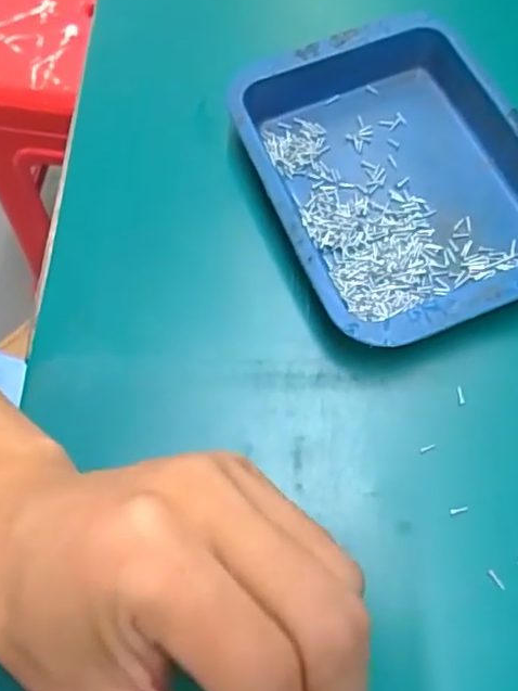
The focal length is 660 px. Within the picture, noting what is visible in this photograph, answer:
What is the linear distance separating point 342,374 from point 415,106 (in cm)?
14.5

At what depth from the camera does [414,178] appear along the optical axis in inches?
11.95

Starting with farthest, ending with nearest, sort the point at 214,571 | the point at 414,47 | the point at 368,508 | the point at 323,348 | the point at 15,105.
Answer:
the point at 15,105
the point at 414,47
the point at 323,348
the point at 368,508
the point at 214,571

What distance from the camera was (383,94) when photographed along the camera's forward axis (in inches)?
13.05

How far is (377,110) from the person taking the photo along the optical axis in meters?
0.323

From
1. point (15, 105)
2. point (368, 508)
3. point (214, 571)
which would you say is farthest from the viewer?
point (15, 105)

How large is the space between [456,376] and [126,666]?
173 millimetres

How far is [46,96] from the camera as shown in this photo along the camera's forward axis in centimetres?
68.8

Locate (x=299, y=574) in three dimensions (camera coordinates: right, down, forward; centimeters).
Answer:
(0.9, 5.1, 15.2)

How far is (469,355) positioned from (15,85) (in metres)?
0.604

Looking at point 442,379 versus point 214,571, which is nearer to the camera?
point 214,571

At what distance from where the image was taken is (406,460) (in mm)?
263

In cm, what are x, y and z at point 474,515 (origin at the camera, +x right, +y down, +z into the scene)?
(8.2, 6.5, 25.3)

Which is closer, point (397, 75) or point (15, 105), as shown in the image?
point (397, 75)

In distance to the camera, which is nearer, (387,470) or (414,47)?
(387,470)

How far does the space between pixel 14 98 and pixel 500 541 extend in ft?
2.144

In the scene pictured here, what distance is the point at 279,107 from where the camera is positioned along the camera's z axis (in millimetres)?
322

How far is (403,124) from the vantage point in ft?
1.041

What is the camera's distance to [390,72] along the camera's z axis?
32.8 centimetres

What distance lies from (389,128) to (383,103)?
0.75 inches

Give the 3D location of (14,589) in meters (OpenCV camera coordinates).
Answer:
(-0.059, 0.059, 0.167)

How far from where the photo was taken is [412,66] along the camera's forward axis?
12.84 inches

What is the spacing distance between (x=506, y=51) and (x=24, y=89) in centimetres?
49.9
